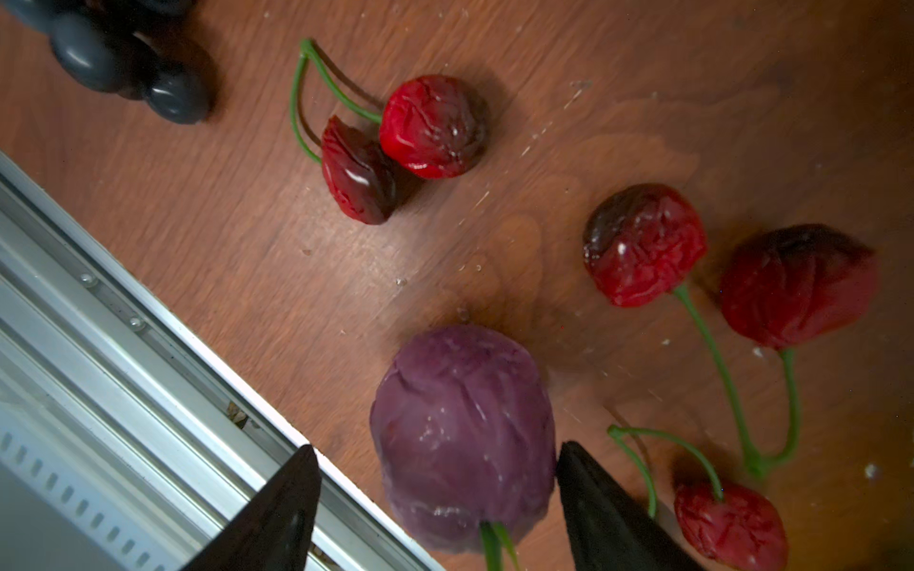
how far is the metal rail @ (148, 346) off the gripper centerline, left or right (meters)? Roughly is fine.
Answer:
Left: 0.15 meters
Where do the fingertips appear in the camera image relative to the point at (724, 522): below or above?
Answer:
Above
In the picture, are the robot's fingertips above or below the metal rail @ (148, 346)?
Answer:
Below
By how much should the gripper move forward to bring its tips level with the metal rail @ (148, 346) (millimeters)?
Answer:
71 millimeters
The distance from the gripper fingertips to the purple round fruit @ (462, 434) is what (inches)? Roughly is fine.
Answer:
1 inch
